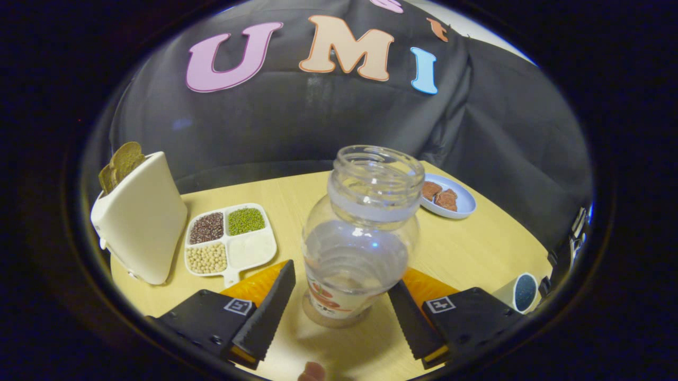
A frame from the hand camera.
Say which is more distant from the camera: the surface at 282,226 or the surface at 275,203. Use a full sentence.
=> Of the surface at 282,226 and the surface at 275,203, the more distant from the viewpoint is the surface at 275,203.
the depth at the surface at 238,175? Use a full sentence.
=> The distance from the camera to the surface at 238,175 is 47.9 centimetres.
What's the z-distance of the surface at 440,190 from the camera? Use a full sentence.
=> The camera sees the surface at 440,190 at a depth of 42.1 centimetres.
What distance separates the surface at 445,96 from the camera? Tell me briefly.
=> The surface at 445,96 is at a depth of 60.3 centimetres.
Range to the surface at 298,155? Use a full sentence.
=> Measured from the camera, the surface at 298,155 is 53.3 centimetres away.
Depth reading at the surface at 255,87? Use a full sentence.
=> The photo places the surface at 255,87 at a depth of 34.0 centimetres.
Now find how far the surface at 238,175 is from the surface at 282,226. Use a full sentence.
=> Between the surface at 282,226 and the surface at 238,175, the distance is 34.1 centimetres.
